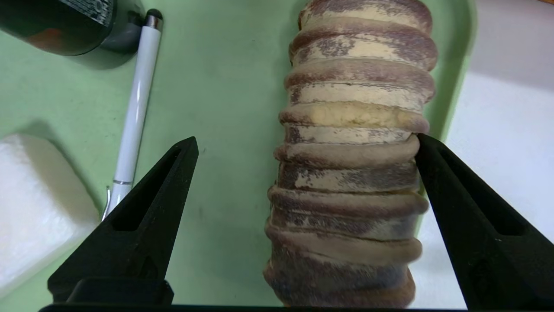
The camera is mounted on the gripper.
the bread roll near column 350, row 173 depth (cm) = 10.2
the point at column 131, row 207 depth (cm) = 8.7
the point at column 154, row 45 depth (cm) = 14.7
